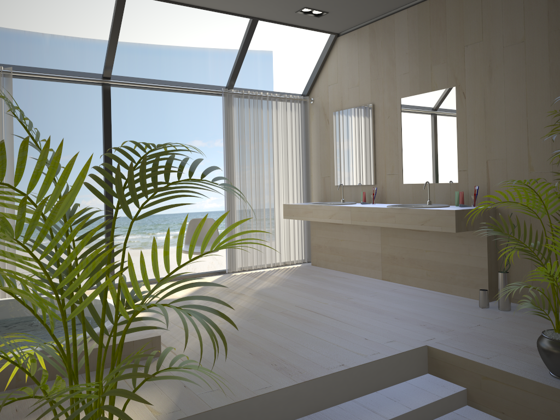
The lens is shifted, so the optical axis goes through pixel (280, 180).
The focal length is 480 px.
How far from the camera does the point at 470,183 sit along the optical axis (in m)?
4.23

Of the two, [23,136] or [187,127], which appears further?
[187,127]

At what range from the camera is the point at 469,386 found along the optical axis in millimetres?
2710

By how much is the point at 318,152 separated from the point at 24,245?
517 centimetres

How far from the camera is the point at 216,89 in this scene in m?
5.50

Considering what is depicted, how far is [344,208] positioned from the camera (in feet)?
15.8

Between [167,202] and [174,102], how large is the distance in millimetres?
3178

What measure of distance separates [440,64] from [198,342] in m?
3.21

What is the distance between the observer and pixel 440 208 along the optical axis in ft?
13.1

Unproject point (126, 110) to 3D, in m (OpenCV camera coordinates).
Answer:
(-4.73, -2.18, 14.92)

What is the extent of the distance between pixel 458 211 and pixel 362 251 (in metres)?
1.61

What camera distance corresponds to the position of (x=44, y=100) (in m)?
13.9

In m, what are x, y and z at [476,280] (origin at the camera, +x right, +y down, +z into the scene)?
(1.64, 0.83, 4.04)

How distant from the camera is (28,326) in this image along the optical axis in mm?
3505

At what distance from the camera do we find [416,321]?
11.3 feet

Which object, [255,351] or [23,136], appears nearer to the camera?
[255,351]

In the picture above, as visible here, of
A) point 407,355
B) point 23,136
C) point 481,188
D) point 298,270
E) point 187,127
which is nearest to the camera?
point 407,355

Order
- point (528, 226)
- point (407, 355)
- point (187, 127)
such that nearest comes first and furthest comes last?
1. point (407, 355)
2. point (528, 226)
3. point (187, 127)

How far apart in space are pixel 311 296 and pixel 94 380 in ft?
7.14

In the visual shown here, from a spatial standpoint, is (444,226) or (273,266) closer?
(444,226)

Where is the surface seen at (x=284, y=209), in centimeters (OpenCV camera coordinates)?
(6, 33, 573)

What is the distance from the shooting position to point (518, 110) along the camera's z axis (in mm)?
3858

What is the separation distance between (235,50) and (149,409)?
14.9m
